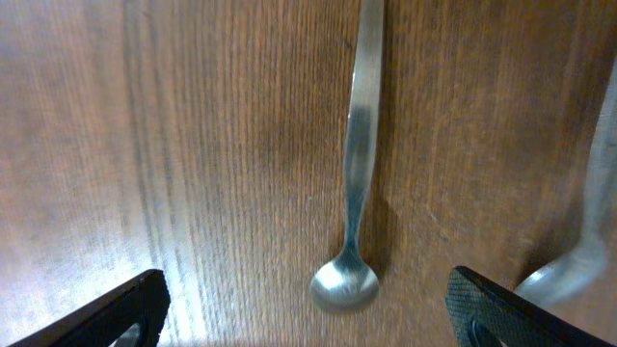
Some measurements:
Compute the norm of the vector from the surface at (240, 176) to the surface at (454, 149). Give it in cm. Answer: 8.5 centimeters.
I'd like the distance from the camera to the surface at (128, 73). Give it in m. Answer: 0.118 meters.
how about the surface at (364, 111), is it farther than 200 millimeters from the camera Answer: No.
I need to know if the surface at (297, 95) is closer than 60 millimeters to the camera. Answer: No.
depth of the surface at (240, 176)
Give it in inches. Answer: 5.0 inches.
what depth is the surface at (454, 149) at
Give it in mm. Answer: 120 millimeters.
